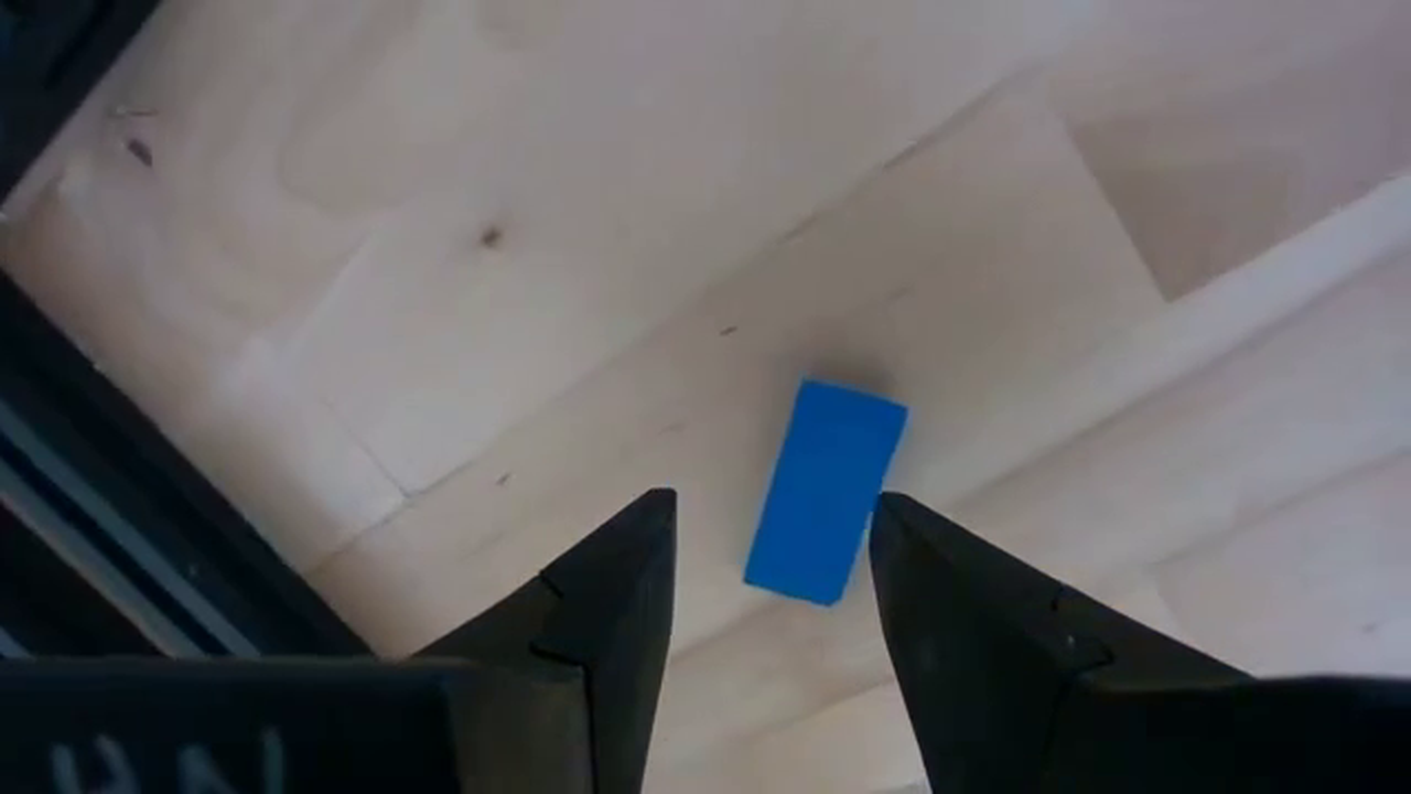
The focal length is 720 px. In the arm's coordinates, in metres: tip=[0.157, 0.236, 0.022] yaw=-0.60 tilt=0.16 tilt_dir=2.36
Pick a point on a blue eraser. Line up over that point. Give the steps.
Blue eraser: pixel (845, 426)
Where the gripper would land: (786, 469)
Error right in the picture ≈ 0.010 m
Error up in the picture ≈ 0.010 m
Picture right, in the arm's axes = (cos(yaw), sin(yaw)) = (cos(-0.60), sin(-0.60)) = (0.825, -0.565)
Picture up, in the arm's axes = (-sin(yaw), cos(yaw)) = (0.565, 0.825)
Move = error right × picture right + error up × picture up = 0.010 × (0.825, -0.565) + 0.010 × (0.565, 0.825) = (0.014, 0.003) m
Goal = tip + move = (0.157, 0.236) + (0.014, 0.003) = (0.171, 0.239) m
Length of the move = √(0.014² + 0.003²) = 0.014 m
Lined up to begin with (within 0.02 m)? 0.014 < 0.02, so yes
